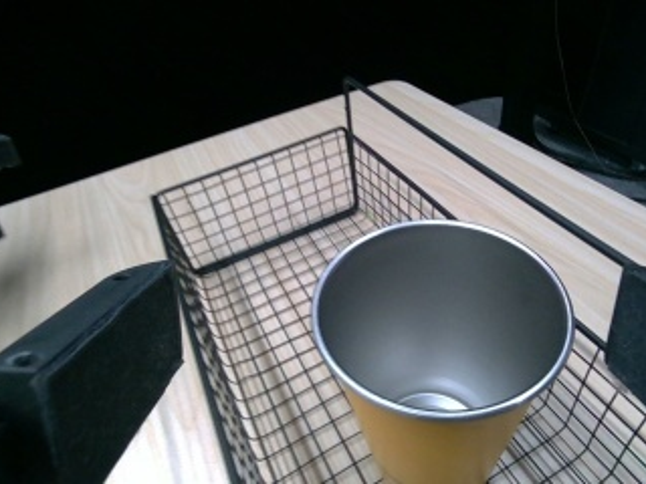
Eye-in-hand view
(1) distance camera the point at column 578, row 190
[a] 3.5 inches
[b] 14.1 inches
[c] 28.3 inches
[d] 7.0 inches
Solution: [b] 14.1 inches
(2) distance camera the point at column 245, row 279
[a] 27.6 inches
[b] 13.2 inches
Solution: [b] 13.2 inches
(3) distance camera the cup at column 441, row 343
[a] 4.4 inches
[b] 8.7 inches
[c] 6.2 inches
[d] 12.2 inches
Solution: [b] 8.7 inches
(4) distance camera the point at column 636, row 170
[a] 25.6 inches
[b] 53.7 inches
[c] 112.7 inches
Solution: [b] 53.7 inches
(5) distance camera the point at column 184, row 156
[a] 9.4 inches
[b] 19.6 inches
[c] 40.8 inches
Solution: [b] 19.6 inches
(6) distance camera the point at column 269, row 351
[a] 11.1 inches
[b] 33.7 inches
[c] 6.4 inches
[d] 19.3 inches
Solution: [a] 11.1 inches
